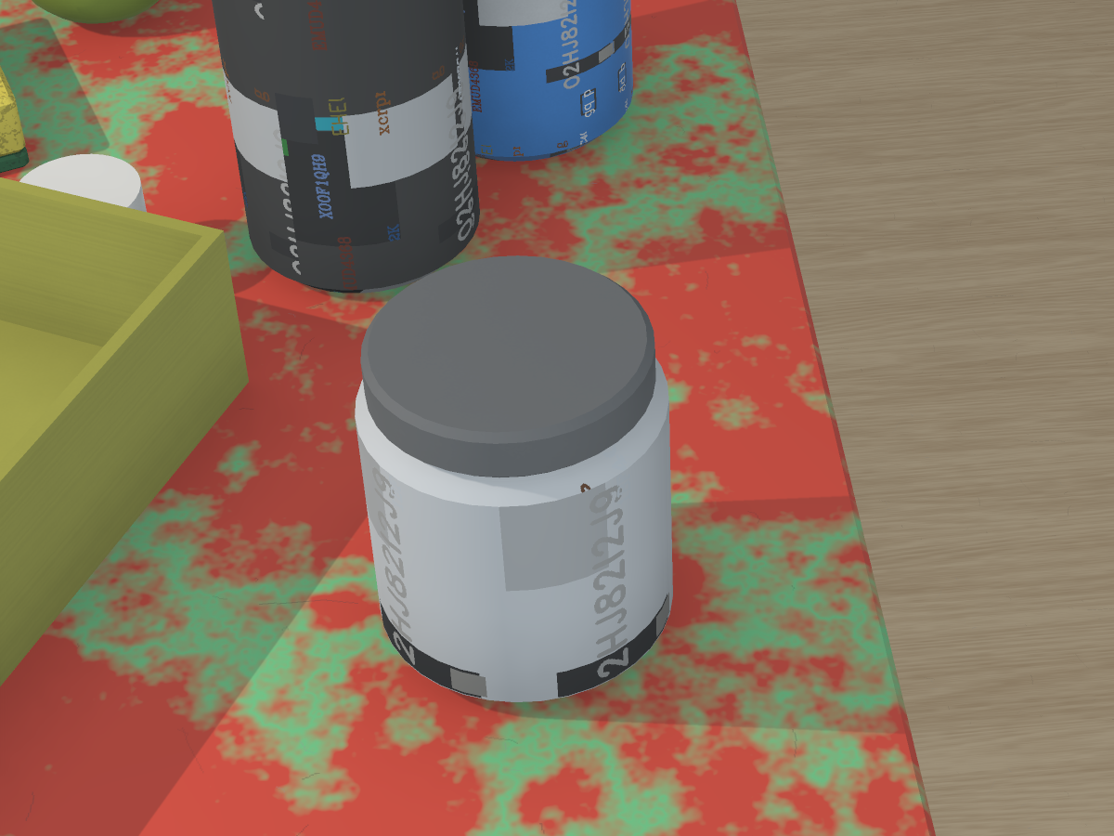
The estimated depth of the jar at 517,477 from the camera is 60 centimeters.
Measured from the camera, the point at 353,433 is 74 centimeters away.
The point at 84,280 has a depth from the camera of 76 centimeters.
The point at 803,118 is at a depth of 210 centimeters.
